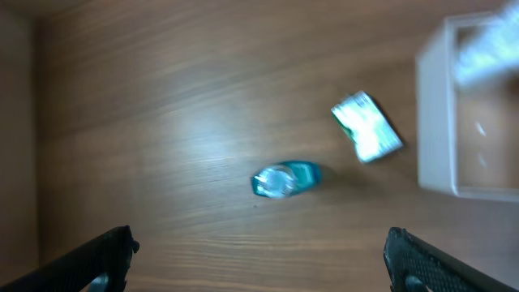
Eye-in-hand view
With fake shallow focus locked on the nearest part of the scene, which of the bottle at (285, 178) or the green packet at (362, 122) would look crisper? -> the bottle
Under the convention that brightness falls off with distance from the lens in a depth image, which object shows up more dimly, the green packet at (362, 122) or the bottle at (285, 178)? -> the green packet
